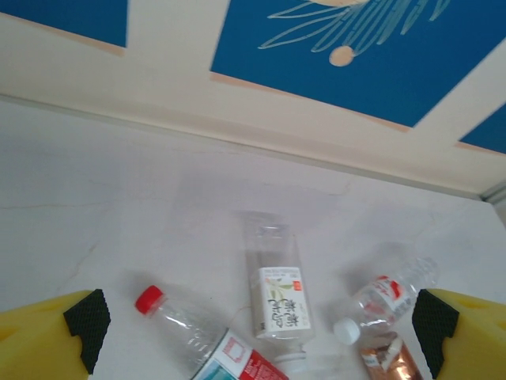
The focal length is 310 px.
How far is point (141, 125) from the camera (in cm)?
54.6
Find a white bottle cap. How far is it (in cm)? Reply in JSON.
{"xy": [346, 328], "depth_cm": 40.8}
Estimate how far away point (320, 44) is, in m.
0.463
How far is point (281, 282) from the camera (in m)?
0.410
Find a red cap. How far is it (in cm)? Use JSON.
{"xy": [152, 294], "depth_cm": 35.2}
